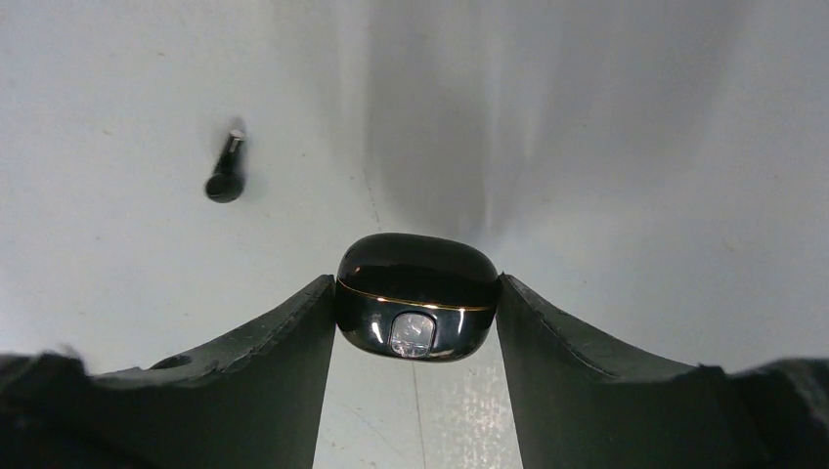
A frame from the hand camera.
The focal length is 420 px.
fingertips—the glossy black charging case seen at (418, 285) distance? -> 21 mm.
